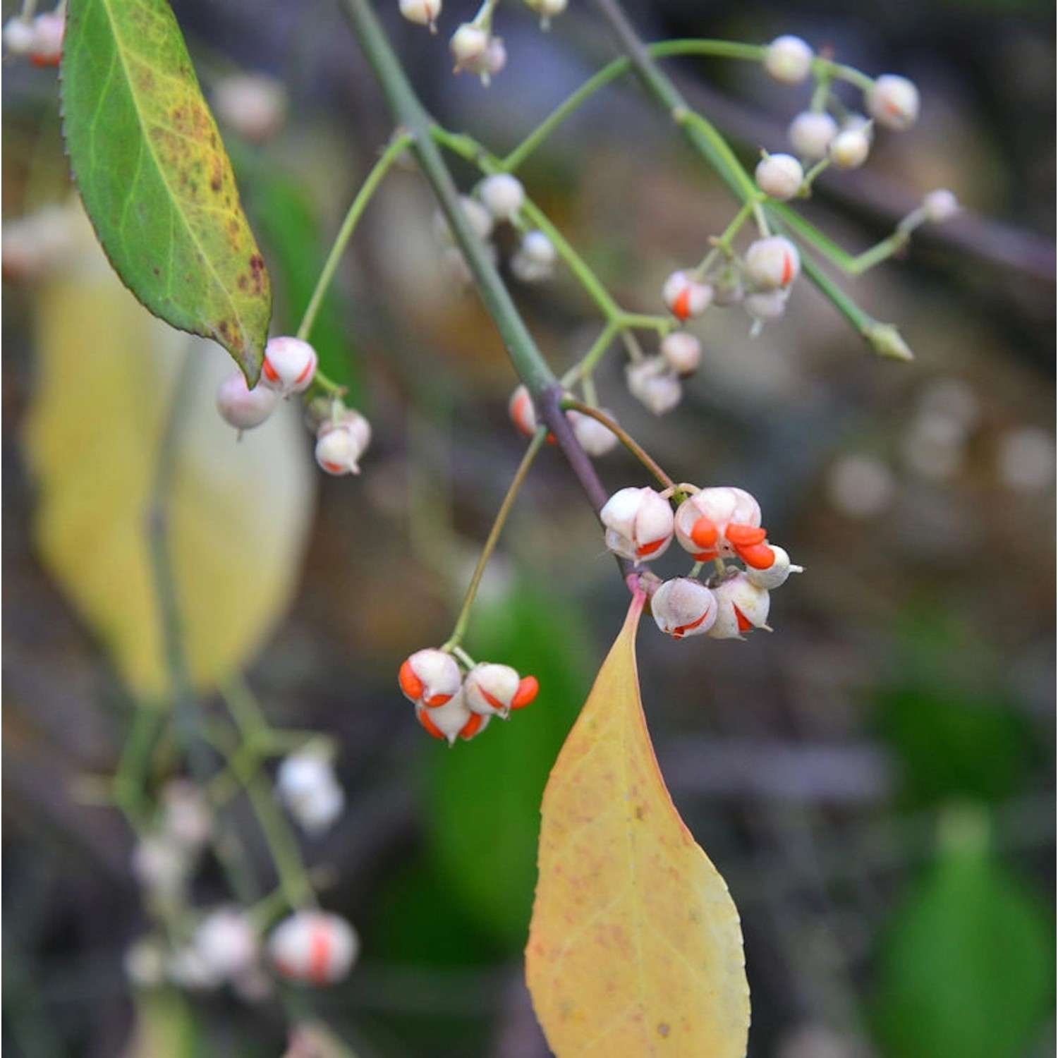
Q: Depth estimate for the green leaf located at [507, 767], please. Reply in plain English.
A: 21.6 cm from the camera.
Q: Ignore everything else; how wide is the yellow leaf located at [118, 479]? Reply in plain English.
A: Probably around 2.7 cm.
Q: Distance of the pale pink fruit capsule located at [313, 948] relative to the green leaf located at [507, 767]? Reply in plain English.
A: Roughly 4.6 cm in a straight line.
